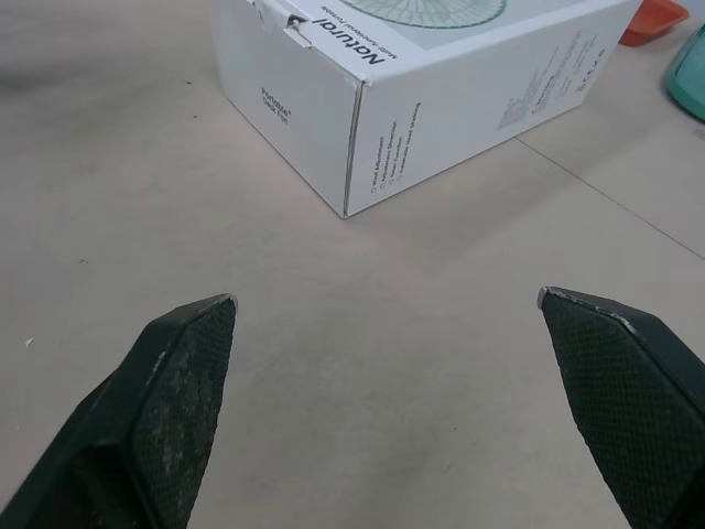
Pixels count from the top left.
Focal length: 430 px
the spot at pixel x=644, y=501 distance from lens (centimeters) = 7
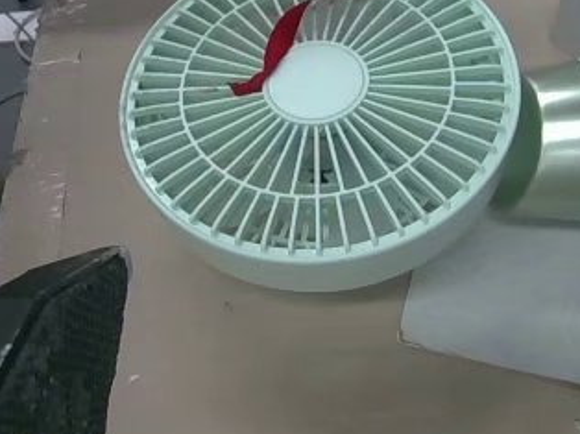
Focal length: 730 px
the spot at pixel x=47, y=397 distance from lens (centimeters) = 7
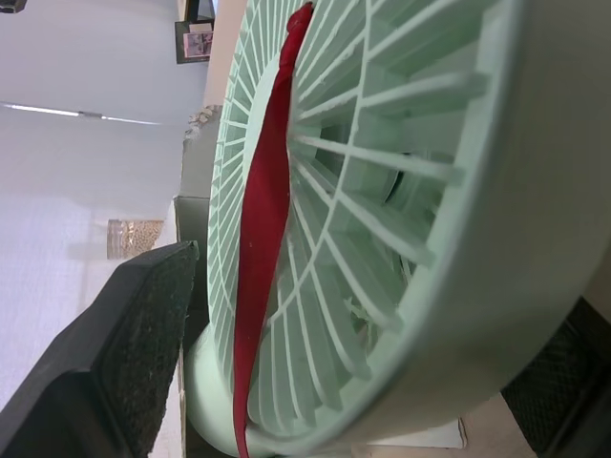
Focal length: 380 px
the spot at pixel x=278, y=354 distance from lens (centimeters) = 7
